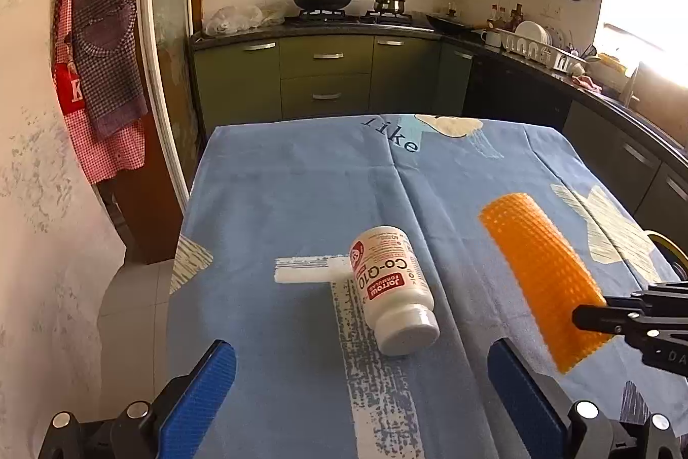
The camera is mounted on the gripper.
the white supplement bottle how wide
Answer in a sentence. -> Side to side, the width of the white supplement bottle is about 1.7 inches.
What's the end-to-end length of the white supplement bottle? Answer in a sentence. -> Tip to tip, the white supplement bottle measures about 3.5 inches.
